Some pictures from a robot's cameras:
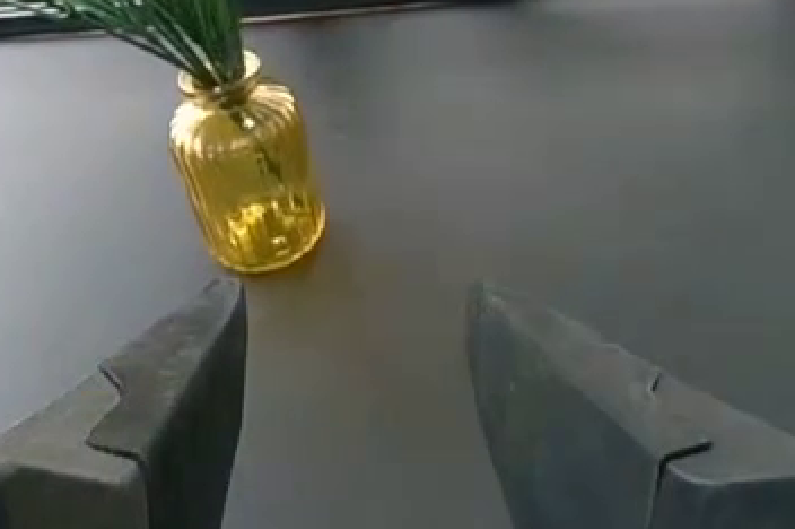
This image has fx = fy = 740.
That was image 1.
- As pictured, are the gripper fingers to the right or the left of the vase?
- right
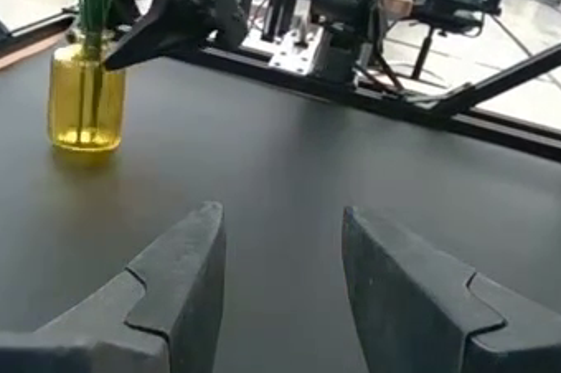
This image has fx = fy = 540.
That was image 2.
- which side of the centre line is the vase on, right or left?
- left
